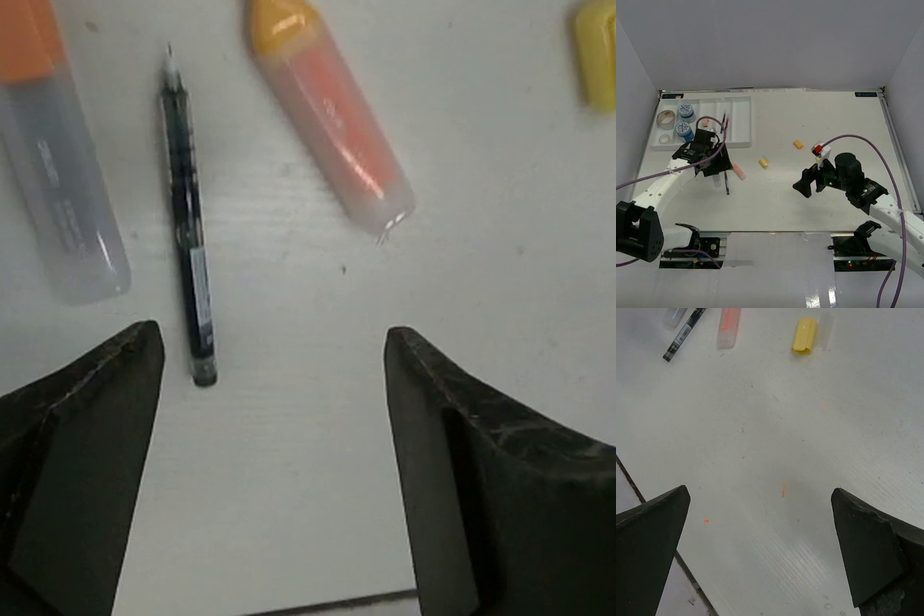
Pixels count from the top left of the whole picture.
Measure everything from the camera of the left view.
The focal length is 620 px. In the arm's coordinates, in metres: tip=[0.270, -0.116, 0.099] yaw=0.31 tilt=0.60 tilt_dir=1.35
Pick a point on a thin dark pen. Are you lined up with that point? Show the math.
Thin dark pen: at (187, 222)
Going straight down, the gripper lands at: (206, 238)
Gap right in the picture ≈ -0.007 m
Gap up in the picture ≈ 0.008 m
Picture right, in the arm's axes = (cos(yaw), sin(yaw)) = (cos(0.31), sin(0.31)) = (0.952, 0.305)
Picture up, in the arm's axes = (-sin(yaw), cos(yaw)) = (-0.305, 0.952)
Move = gap right × picture right + gap up × picture up = -0.007 × (0.952, 0.305) + 0.008 × (-0.305, 0.952) = (-0.009, 0.005) m
Target = tip + move = (0.270, -0.116) + (-0.009, 0.005) = (0.261, -0.111) m
Distance to move = √((-0.009)² + 0.005²) = 0.010 m
Lined up (within 0.02 m)? 0.010 < 0.02, so yes
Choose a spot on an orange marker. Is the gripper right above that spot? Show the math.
Orange marker: at (321, 89)
Going straight down, the gripper lands at: (206, 238)
Gap right in the picture ≈ 0.037 m
Gap up in the picture ≈ 0.051 m
Picture right, in the arm's axes = (cos(yaw), sin(yaw)) = (cos(0.31), sin(0.31)) = (0.952, 0.305)
Picture up, in the arm's axes = (-sin(yaw), cos(yaw)) = (-0.305, 0.952)
Move = gap right × picture right + gap up × picture up = 0.037 × (0.952, 0.305) + 0.051 × (-0.305, 0.952) = (0.020, 0.060) m
Target = tip + move = (0.270, -0.116) + (0.020, 0.060) = (0.290, -0.056) m
Distance to move = √(0.020² + 0.060²) = 0.063 m
Lined up (within 0.02 m)? 0.063 ≥ 0.02, so no
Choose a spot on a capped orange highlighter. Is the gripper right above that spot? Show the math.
Capped orange highlighter: at (28, 89)
Going straight down, the gripper lands at: (206, 238)
Gap right in the picture ≈ -0.050 m
Gap up in the picture ≈ 0.054 m
Picture right, in the arm's axes = (cos(yaw), sin(yaw)) = (cos(0.31), sin(0.31)) = (0.952, 0.305)
Picture up, in the arm's axes = (-sin(yaw), cos(yaw)) = (-0.305, 0.952)
Move = gap right × picture right + gap up × picture up = -0.050 × (0.952, 0.305) + 0.054 × (-0.305, 0.952) = (-0.064, 0.036) m
Target = tip + move = (0.270, -0.116) + (-0.064, 0.036) = (0.206, -0.080) m
Distance to move = √((-0.064)² + 0.036²) = 0.073 m
Lined up (within 0.02 m)? 0.073 ≥ 0.02, so no
